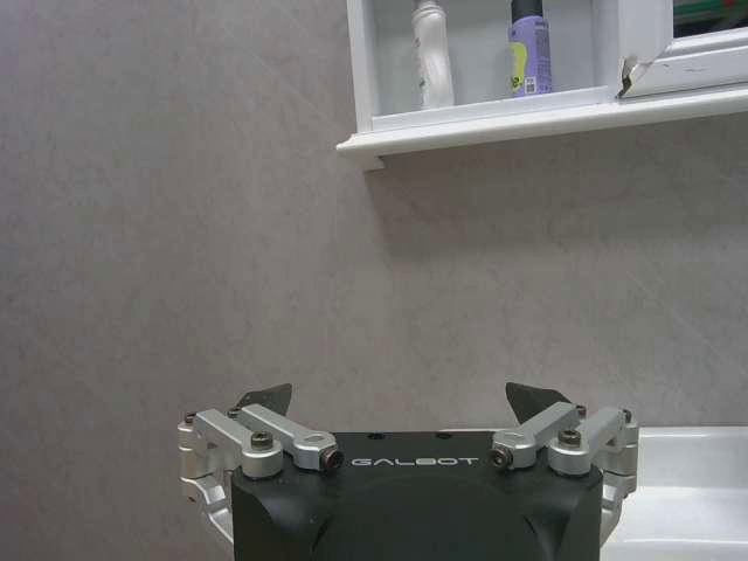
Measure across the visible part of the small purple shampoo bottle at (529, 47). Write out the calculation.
Physical size ~ 4.2 cm
Opposite edges: (511, 48), (549, 47)
Size in the image = sqrt((549 - 511)**2 + (48 - 47)**2) = 38 px
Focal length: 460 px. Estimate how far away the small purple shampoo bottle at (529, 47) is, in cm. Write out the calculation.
Distance = focal length * physical size / size in the image = 460 * 4.2 / 38 = 50.8 cm
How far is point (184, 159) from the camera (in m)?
0.677
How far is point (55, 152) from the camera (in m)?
0.719
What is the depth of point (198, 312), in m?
0.698
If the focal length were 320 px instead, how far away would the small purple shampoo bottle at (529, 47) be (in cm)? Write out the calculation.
Distance = focal length * physical size / size in the image = 320 * 4.2 / 38 = 35.4 cm
